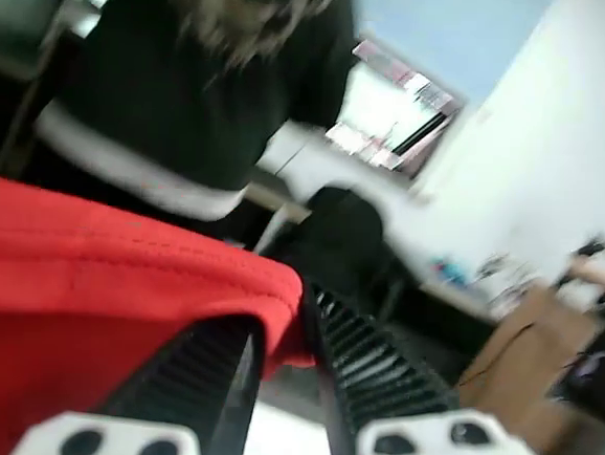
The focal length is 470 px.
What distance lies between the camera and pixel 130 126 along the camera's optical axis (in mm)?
786

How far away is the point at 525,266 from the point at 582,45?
3.501 ft

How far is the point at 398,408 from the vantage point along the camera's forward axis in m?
0.085

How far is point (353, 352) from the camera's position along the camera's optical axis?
102mm

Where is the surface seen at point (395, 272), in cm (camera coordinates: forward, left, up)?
(176.0, -34.8, -16.7)

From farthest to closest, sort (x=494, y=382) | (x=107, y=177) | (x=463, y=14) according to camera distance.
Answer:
(x=463, y=14) > (x=494, y=382) > (x=107, y=177)

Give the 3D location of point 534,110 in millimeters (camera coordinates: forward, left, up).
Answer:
(2152, -1075, 541)

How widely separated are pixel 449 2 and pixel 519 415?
5.360ft

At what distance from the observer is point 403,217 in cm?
221.8

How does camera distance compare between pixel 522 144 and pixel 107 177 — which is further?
pixel 522 144

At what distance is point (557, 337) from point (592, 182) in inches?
50.75

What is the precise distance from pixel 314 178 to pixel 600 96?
140.2 cm

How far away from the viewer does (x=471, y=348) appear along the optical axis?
1877 mm

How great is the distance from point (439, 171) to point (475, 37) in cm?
60.0

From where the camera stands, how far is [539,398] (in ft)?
4.178

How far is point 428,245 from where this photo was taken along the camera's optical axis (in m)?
2.266

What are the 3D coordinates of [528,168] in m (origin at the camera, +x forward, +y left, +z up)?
(2.223, -1.079, 0.283)

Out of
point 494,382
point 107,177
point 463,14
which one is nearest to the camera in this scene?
point 107,177

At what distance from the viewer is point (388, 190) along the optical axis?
2.177 m

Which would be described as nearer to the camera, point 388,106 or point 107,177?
point 107,177

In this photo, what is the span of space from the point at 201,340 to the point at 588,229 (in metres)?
2.658

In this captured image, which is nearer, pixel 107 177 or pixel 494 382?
pixel 107 177

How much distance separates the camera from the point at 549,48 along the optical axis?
208.3 cm
